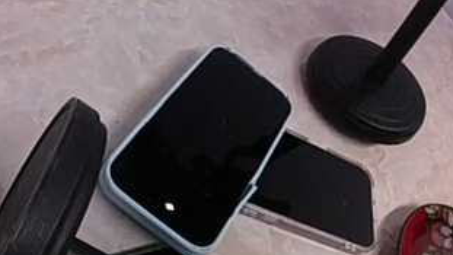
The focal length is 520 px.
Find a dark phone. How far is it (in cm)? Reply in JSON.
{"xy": [188, 166], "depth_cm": 29.1}
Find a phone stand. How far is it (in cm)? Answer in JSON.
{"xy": [32, 246], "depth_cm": 14.3}
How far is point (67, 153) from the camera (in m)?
0.157
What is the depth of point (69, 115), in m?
0.171
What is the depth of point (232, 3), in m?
0.438
